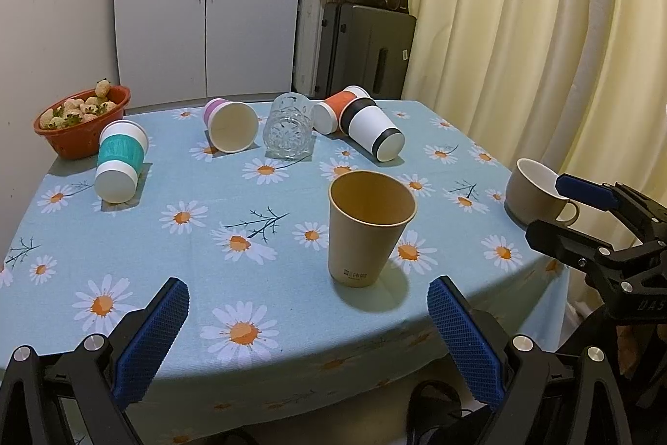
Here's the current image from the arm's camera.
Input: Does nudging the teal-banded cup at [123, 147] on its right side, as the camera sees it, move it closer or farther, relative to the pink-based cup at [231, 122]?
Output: Farther
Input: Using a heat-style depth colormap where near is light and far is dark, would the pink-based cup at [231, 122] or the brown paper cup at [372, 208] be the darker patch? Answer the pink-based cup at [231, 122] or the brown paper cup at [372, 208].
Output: The pink-based cup
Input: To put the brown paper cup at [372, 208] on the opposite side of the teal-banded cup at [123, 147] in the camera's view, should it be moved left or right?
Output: Left
